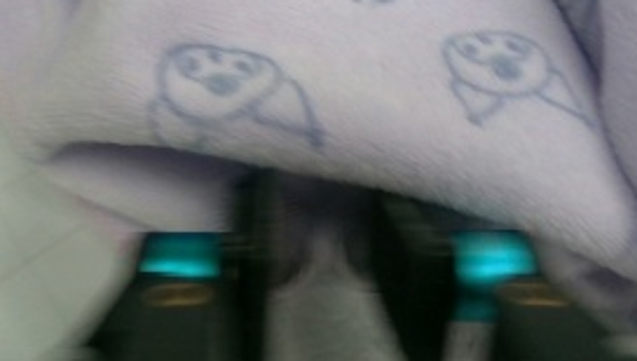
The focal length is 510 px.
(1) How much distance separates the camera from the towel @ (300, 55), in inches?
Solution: 3.4
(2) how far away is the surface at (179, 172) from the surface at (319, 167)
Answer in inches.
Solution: 1.1
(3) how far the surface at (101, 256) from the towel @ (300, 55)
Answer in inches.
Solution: 2.3
